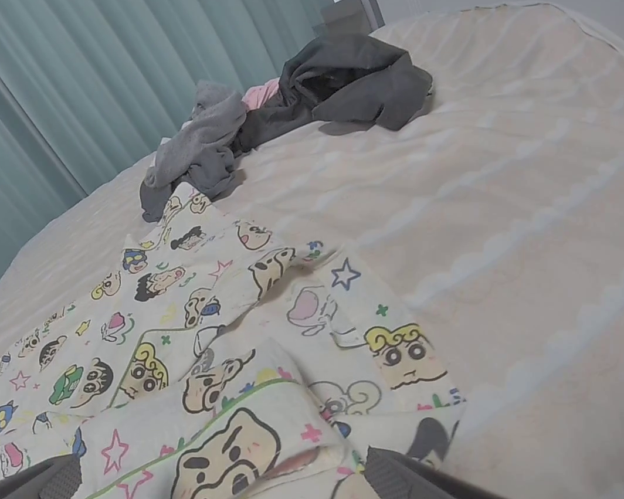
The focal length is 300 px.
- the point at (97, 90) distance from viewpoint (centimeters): 110
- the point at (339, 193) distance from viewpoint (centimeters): 32
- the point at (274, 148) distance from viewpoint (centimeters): 52
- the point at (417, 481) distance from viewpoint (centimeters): 6
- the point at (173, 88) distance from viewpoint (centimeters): 128
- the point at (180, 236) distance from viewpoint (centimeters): 35
